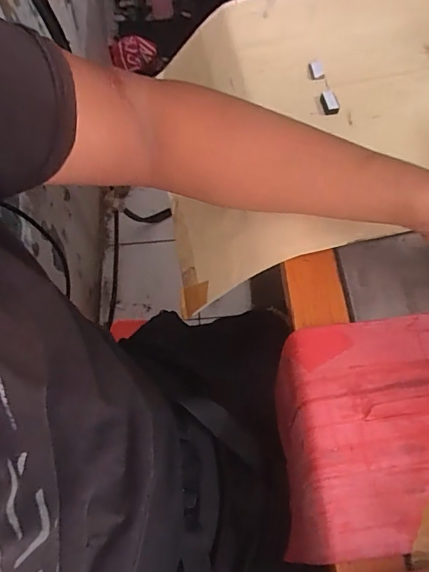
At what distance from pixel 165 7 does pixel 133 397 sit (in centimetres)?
231.3

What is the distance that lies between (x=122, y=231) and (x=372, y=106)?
112.2 cm

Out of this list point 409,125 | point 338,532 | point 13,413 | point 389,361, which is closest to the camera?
point 13,413

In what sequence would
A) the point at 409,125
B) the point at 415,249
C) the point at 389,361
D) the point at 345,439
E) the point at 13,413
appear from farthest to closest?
the point at 409,125 → the point at 415,249 → the point at 389,361 → the point at 345,439 → the point at 13,413

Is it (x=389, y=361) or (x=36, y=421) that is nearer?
(x=36, y=421)

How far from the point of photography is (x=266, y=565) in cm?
38.9

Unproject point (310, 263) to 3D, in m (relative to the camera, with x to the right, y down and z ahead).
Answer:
(0.092, -0.015, 0.418)

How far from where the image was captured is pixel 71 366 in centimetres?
31.9

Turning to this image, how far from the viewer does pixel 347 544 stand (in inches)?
10.98

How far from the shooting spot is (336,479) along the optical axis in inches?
11.95

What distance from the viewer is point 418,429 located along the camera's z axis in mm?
319

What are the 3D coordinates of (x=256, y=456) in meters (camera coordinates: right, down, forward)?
(0.044, 0.180, 0.429)

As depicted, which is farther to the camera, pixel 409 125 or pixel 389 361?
pixel 409 125

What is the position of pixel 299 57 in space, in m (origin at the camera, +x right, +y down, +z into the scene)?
(0.095, -0.237, 0.514)

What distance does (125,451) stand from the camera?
31.5 cm

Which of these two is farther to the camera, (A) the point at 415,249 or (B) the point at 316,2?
(B) the point at 316,2

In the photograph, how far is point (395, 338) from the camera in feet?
1.198

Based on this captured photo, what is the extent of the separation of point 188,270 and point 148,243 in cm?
101.2

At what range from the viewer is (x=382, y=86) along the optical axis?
499mm

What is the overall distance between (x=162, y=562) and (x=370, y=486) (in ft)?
0.557

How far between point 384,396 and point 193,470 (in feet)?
0.570

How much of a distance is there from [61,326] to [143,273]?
44.47 inches

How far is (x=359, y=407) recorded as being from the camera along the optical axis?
333 millimetres
